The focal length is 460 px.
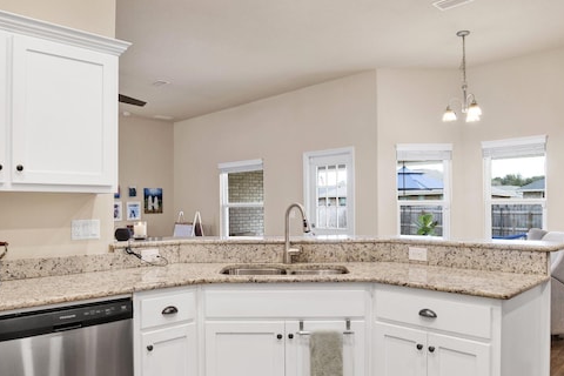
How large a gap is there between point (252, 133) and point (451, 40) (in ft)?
10.5

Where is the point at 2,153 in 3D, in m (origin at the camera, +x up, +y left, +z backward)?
(0.16, 1.28, -2.09)

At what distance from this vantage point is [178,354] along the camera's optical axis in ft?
7.47

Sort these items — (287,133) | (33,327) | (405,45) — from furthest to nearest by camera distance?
1. (287,133)
2. (405,45)
3. (33,327)

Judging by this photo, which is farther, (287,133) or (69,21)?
(287,133)

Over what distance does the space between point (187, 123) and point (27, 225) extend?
5.76m

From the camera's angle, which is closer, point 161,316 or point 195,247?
point 161,316

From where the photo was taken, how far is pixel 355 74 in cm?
552

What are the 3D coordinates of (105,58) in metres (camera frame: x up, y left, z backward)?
(0.68, 0.93, -2.42)

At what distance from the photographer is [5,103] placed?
82.7 inches

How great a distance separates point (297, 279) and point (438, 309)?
69 cm

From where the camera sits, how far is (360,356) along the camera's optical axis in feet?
7.74

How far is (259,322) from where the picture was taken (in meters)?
2.35

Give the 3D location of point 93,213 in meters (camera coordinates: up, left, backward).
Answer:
(-0.15, 1.09, -2.63)

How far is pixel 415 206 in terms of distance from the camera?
5493 millimetres

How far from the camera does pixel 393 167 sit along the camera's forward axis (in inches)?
211

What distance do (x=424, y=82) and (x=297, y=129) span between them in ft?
5.59

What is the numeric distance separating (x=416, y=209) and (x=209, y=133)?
12.1 ft

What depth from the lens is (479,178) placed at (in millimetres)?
5335

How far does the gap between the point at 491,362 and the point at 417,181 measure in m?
3.69

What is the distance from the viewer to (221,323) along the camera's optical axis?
2.35 metres

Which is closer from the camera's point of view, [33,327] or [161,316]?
[33,327]

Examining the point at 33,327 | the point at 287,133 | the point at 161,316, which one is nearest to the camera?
the point at 33,327
